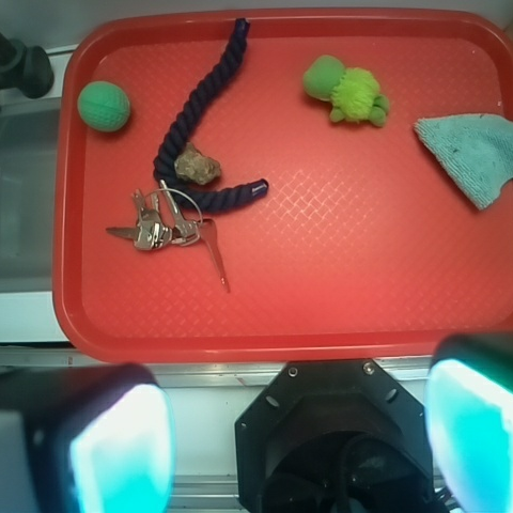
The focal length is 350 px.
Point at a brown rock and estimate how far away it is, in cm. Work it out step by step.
Pixel: (196, 165)
Edges: (178, 156), (213, 179)
Size in the image = sqrt((213 - 178)**2 + (179 - 156)**2) = 42 px
True size ~ 3.2 cm
Depth = focal length * true size / size in the image = 350 * 3.2 / 42 = 26.7 cm
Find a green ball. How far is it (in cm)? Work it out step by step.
Pixel: (104, 107)
Edges: (84, 87), (123, 125)
Size in the image = sqrt((123 - 84)**2 + (125 - 87)**2) = 54 px
True size ~ 4.4 cm
Depth = focal length * true size / size in the image = 350 * 4.4 / 54 = 28.5 cm
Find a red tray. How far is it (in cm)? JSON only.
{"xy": [331, 299], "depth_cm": 29.9}
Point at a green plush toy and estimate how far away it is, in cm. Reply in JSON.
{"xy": [348, 94], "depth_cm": 28.1}
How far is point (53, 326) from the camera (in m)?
0.293
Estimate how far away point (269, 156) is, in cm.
30.7
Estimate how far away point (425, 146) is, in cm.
31.2
